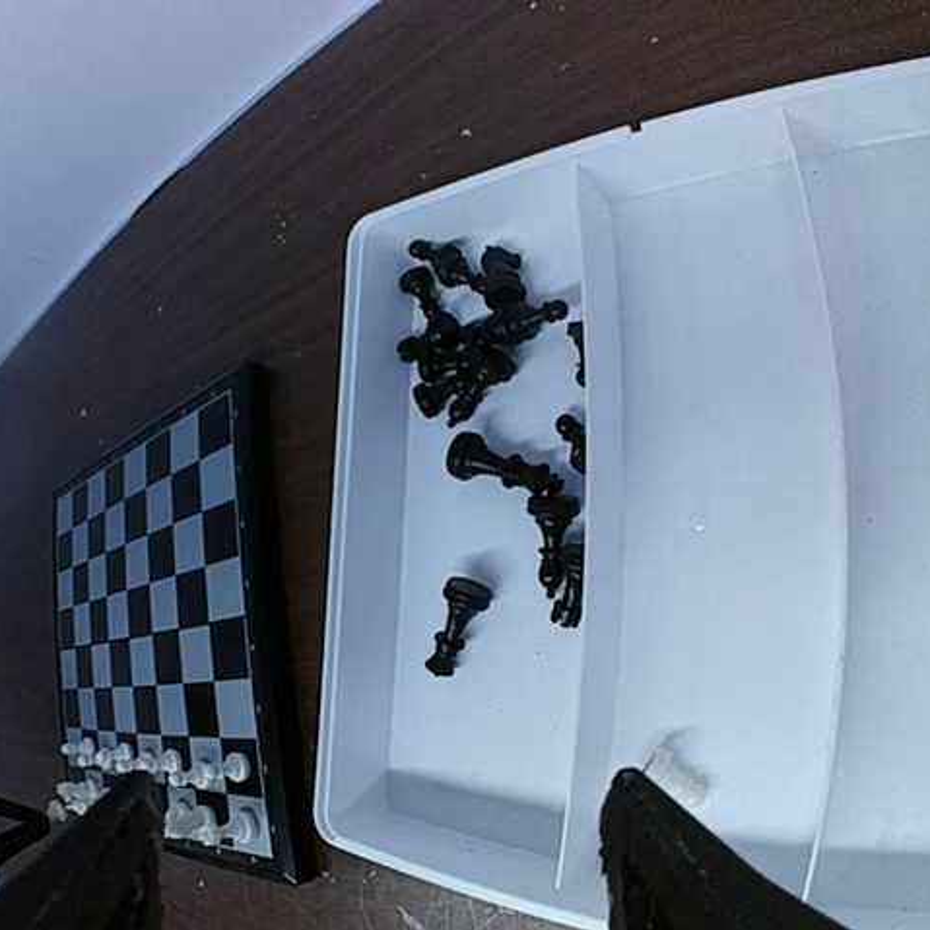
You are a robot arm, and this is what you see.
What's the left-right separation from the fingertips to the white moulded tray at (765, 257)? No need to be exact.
14 cm to the right.

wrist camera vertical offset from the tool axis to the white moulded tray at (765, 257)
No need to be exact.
7 cm up.

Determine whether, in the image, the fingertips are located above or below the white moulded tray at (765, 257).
Below.

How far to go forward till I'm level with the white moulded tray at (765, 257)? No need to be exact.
15 cm.

